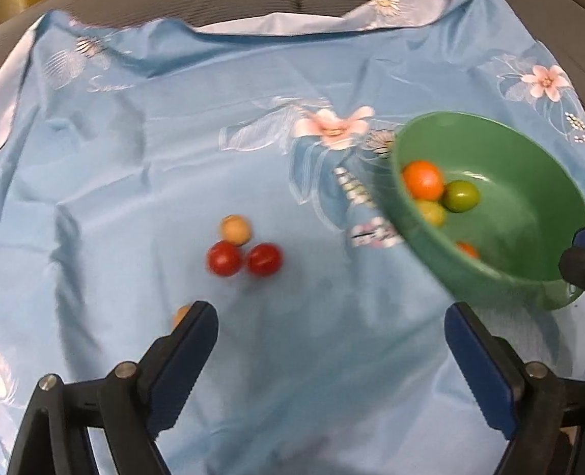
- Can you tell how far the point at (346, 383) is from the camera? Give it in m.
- ~0.192 m
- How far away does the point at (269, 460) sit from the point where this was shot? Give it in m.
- ~0.156 m
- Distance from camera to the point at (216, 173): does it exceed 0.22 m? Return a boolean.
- true
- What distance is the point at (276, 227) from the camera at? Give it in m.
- ~0.280 m
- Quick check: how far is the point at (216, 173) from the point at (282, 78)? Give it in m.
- ~0.216 m
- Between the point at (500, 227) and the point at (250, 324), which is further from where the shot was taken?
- the point at (500, 227)
